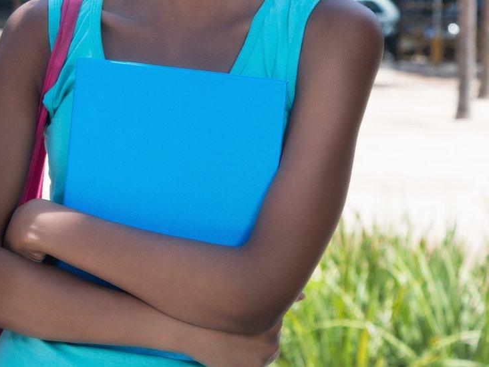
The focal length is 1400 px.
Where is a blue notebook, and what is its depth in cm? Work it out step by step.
Position in the image: (174, 148)
Edges: (71, 134), (278, 162)
Size in pixels = √((278 − 71)² + (162 − 134)²) = 209 px
Actual size ≈ 21.5 cm
Distance = focal length × actual size ÷ size in pixels = 1400 × 21.5 ÷ 209 = 144.0 cm
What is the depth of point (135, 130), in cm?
144.5
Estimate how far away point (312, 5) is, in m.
1.479
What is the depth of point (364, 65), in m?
1.481
